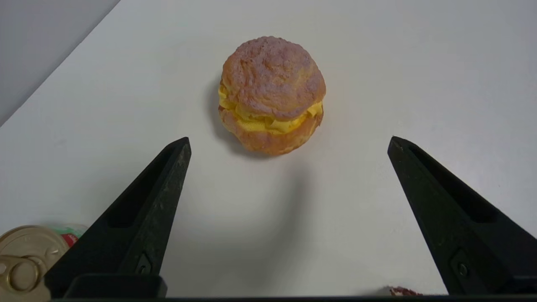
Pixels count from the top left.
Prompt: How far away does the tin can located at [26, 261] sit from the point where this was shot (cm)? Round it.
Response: 18 cm.

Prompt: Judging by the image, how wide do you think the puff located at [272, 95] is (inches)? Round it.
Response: 3 in.

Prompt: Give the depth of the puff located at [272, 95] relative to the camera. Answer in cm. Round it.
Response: 16 cm.

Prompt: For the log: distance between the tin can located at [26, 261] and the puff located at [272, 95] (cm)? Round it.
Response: 20 cm.

